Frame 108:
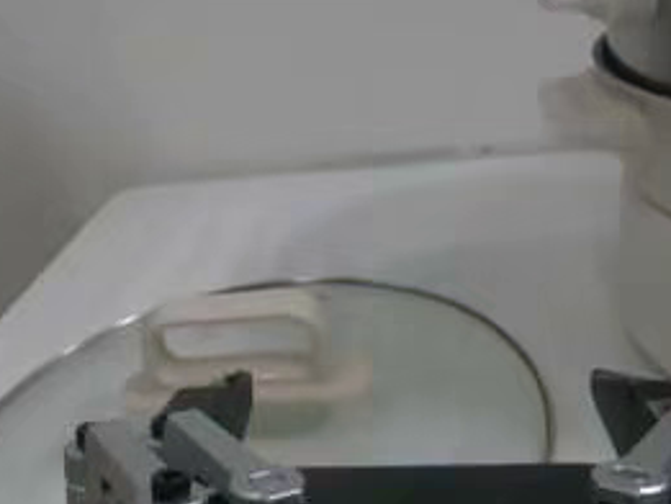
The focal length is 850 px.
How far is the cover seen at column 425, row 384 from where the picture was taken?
17.0 in.

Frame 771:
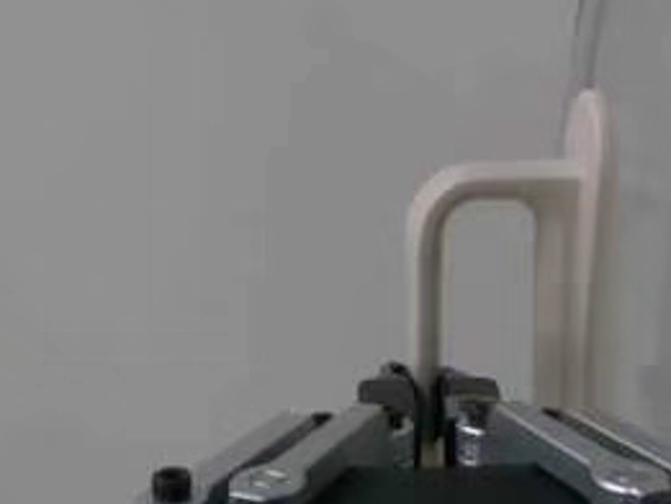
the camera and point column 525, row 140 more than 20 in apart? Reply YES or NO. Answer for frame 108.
YES.

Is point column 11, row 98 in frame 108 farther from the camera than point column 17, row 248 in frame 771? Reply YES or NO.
YES.

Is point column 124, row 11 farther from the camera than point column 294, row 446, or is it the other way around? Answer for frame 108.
Point column 124, row 11.

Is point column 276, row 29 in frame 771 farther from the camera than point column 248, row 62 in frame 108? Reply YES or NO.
NO.

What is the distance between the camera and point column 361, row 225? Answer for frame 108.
24.6 in.

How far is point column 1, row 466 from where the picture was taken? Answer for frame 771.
22.8 in.

